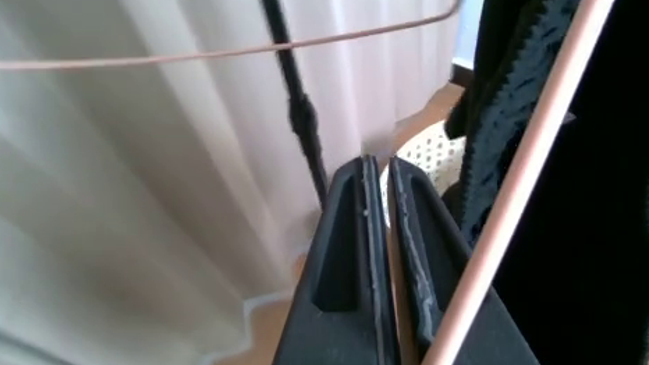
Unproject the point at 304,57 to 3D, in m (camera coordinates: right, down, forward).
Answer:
(-0.041, -0.266, 0.984)

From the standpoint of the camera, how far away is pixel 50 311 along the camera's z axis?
0.690 metres

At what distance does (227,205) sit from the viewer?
0.930 meters

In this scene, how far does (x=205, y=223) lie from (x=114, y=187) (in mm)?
260

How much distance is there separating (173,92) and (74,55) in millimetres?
138

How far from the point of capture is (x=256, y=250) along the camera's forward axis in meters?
1.087

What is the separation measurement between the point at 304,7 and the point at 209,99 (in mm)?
260

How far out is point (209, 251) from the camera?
1.034 m

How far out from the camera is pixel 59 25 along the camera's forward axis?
0.567m

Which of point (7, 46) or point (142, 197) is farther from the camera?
point (142, 197)

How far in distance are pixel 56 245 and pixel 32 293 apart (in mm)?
75

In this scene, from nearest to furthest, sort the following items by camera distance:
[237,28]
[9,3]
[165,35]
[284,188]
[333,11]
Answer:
[9,3], [165,35], [237,28], [333,11], [284,188]

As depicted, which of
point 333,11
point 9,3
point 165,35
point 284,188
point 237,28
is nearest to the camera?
point 9,3

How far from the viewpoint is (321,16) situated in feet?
3.085

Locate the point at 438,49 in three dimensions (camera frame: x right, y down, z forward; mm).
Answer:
(374, -436, 1487)

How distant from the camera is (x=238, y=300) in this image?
3.950ft

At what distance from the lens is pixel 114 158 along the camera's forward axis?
0.734 meters

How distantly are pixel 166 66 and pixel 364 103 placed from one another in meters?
0.694

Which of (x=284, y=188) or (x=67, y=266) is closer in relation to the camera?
(x=67, y=266)

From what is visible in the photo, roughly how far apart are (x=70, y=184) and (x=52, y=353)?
10.74 inches

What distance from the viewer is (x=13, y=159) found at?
1.828ft

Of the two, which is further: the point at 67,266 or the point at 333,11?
the point at 333,11

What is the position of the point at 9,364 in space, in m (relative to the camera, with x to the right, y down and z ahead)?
(-0.435, 0.252, 0.636)
